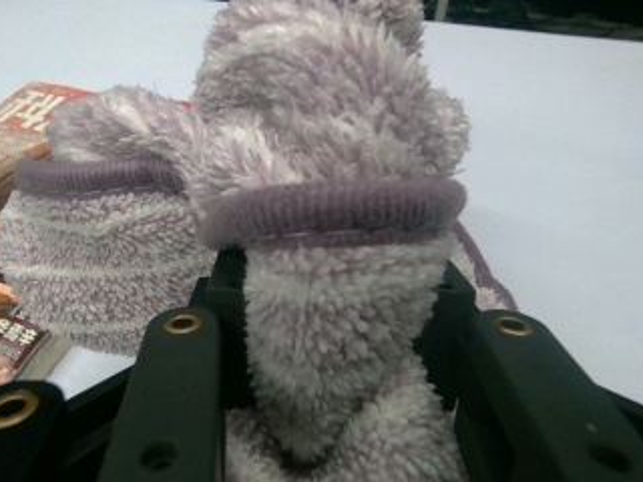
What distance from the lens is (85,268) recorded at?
105 millimetres

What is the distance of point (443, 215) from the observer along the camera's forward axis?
2.88 inches

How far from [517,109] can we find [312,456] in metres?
0.28

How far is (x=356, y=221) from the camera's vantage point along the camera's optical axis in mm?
70

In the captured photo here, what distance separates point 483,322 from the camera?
0.256 ft

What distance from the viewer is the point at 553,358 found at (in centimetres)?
6.9

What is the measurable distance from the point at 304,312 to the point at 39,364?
0.532 feet

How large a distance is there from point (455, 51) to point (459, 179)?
15.2cm

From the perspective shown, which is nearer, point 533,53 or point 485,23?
point 533,53

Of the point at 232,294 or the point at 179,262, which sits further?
the point at 179,262

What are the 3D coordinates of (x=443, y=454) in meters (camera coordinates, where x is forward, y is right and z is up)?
(0.074, 0.020, -0.036)

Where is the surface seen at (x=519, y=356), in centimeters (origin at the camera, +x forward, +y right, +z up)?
(6.9, 3.0, -1.8)

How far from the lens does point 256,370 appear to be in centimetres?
7.7

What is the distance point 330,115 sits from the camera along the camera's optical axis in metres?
0.07

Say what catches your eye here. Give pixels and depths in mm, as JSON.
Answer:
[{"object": "cloth", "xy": [324, 129], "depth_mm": 74}]

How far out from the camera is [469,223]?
9.15 inches

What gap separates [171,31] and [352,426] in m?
0.41

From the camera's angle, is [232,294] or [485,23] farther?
[485,23]
